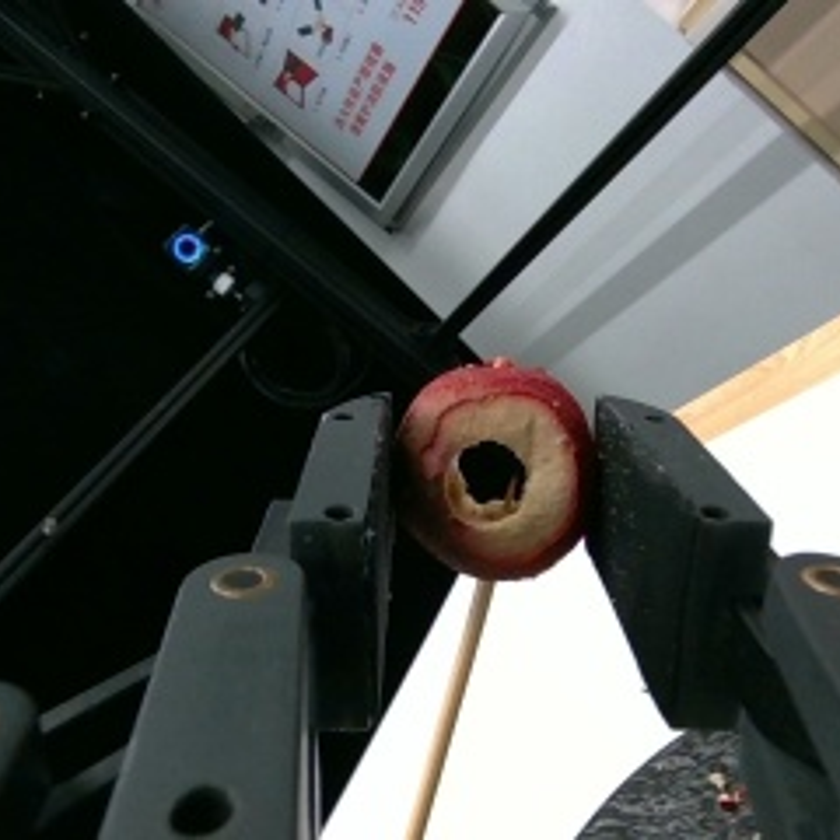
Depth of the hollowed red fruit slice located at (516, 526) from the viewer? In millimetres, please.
The camera is 107 millimetres from the hollowed red fruit slice located at (516, 526).
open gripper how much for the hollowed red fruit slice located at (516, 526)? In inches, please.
That'd be about 1.0 inches.
